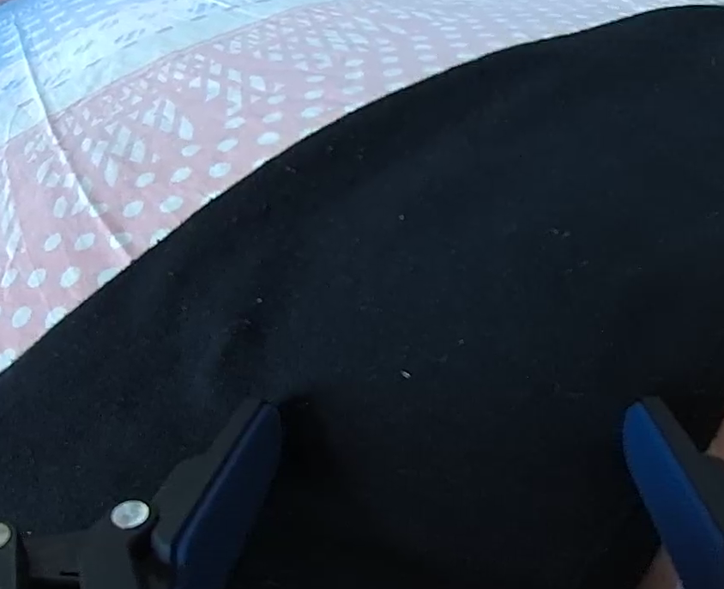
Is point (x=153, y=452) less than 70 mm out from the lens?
no
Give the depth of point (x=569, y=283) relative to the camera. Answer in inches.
~5.2 in
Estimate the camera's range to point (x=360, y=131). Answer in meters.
~0.177 m
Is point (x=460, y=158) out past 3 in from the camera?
yes
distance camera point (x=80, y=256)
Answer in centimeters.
~18.3 cm
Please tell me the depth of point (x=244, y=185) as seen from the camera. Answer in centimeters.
~16.9 cm
